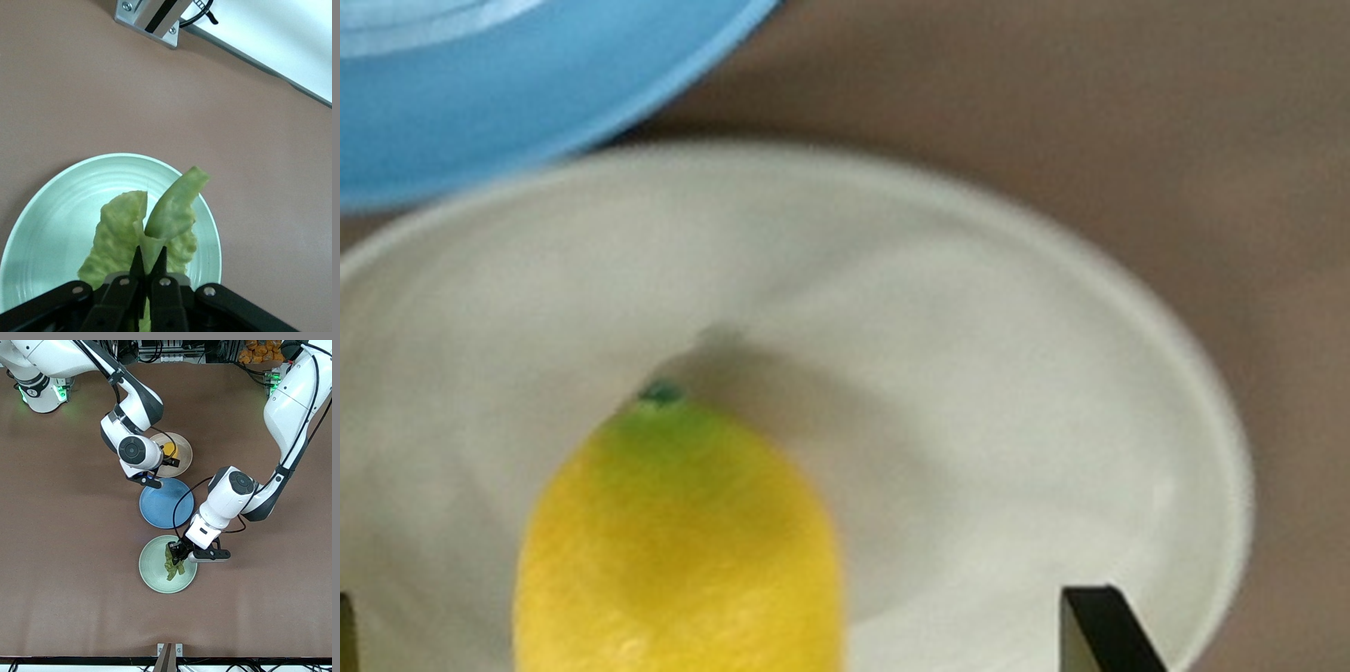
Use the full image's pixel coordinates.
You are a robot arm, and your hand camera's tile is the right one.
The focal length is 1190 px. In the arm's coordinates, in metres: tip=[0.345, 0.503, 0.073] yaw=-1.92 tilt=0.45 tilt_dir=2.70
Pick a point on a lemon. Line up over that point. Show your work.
Lemon: pixel (678, 624)
Spot straight below the gripper: (742, 329)
Error right in the picture ≈ -0.008 m
Error up in the picture ≈ -0.025 m
Picture right, in the arm's axes = (cos(yaw), sin(yaw)) = (cos(-1.92), sin(-1.92)) = (-0.342, -0.940)
Picture up, in the arm's axes = (-sin(yaw), cos(yaw)) = (0.940, -0.342)
Move = error right × picture right + error up × picture up = -0.008 × (-0.342, -0.940) + (-0.025) × (0.940, -0.342) = (-0.021, 0.016) m
Target = tip + move = (0.345, 0.503) + (-0.021, 0.016) = (0.324, 0.519) m
Length of the move = √((-0.021)² + 0.016²) = 0.026 m
Lined up before moving (within 0.02 m)? 0.026 ≥ 0.02, so no
